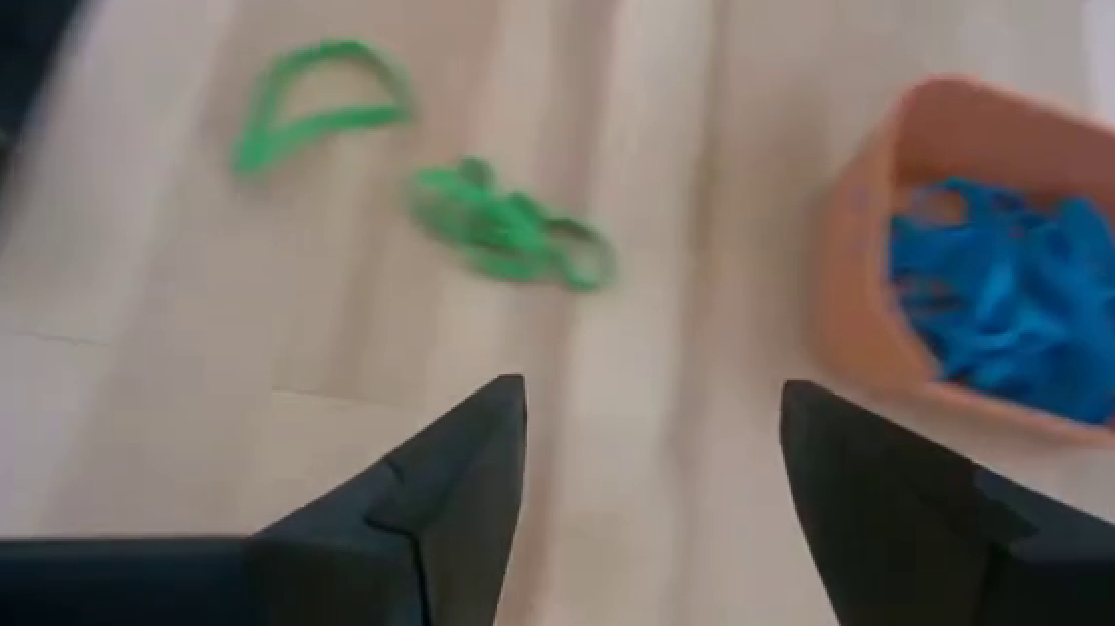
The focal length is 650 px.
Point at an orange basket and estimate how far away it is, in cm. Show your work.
Location: (963, 129)
Edge pixels: (1006, 421), (1082, 119)
Size in the image = sqrt((1082 - 1006)**2 + (421 - 119)**2) = 311 px
Actual size ~ 10.7 cm
Distance from the camera = focal length * actual size / size in the image = 650 * 10.7 / 311 = 22.4 cm
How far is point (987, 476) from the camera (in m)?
0.072
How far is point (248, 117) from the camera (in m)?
0.220
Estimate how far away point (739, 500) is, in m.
0.219
